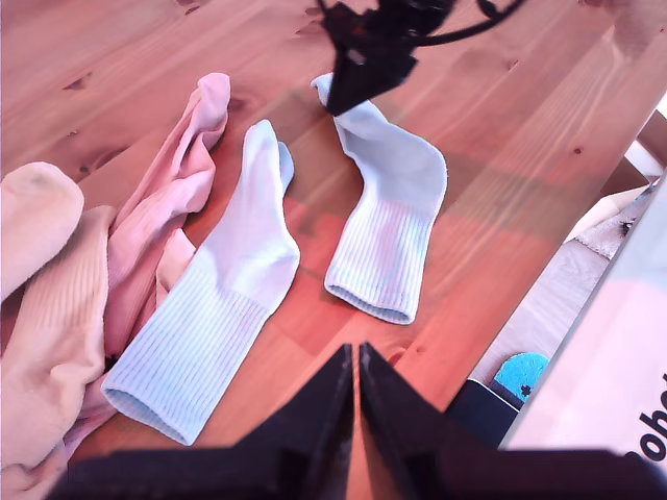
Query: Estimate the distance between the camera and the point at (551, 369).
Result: Roughly 31.8 centimetres.
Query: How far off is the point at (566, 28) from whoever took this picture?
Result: I'd say 50.3 centimetres.
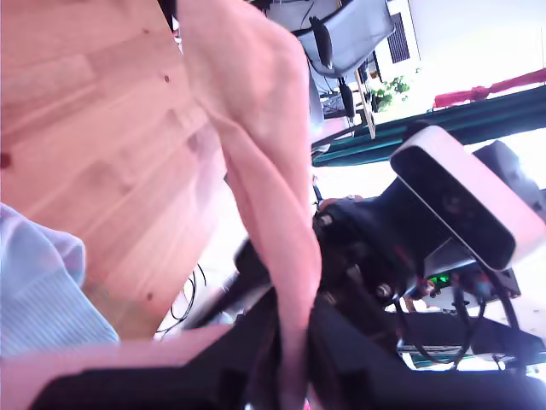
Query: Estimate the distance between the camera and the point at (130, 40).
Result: Roughly 47.2 centimetres.
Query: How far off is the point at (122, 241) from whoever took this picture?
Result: I'd say 39.5 centimetres.
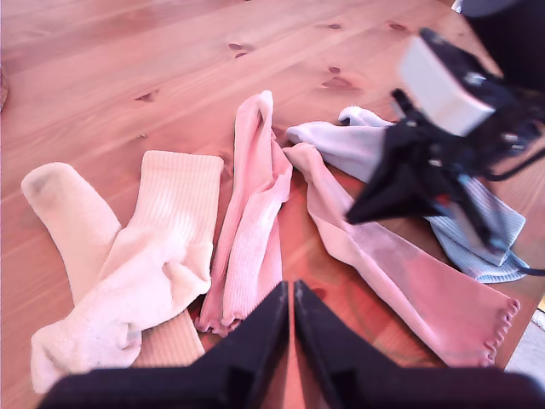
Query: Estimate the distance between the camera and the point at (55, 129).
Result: Roughly 35.7 centimetres.
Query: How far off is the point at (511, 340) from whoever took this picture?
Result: I'd say 31.7 centimetres.
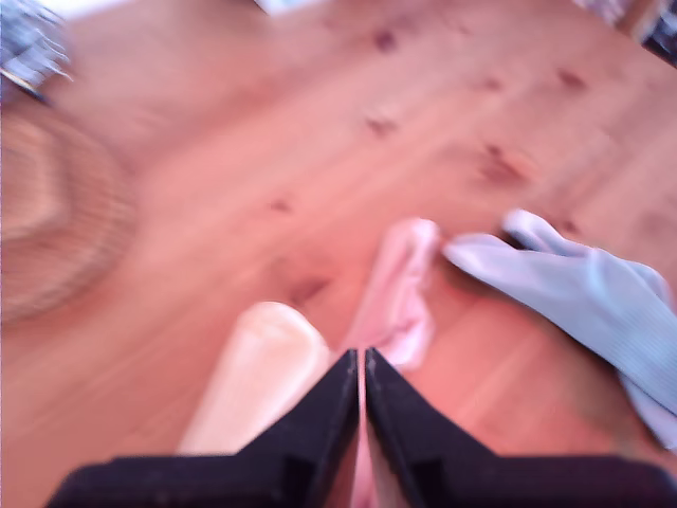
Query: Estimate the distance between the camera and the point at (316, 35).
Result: Roughly 69.2 centimetres.
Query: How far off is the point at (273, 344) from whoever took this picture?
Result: I'd say 36.1 centimetres.
